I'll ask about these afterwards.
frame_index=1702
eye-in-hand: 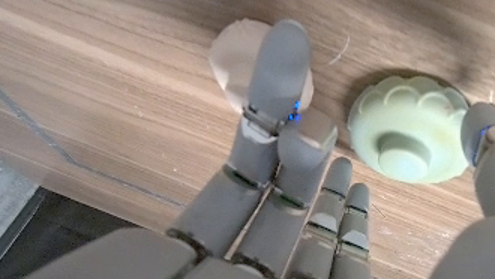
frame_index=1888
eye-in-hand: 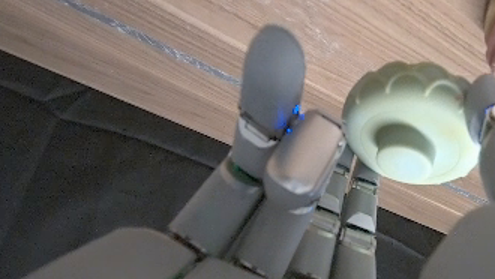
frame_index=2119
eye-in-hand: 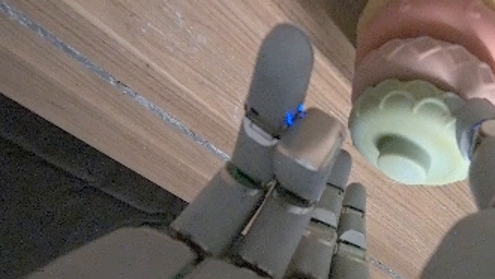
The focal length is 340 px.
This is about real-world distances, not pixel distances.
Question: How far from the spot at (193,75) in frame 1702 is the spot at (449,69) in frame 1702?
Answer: 147 mm

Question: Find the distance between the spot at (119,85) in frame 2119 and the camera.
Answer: 408 mm

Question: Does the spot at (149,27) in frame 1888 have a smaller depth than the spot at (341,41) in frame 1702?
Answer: no

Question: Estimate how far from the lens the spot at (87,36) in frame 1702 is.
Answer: 248 mm

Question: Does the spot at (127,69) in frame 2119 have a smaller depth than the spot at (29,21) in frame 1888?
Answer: yes

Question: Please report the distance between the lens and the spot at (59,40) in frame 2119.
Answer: 389 mm

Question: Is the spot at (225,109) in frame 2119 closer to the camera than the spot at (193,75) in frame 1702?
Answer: no

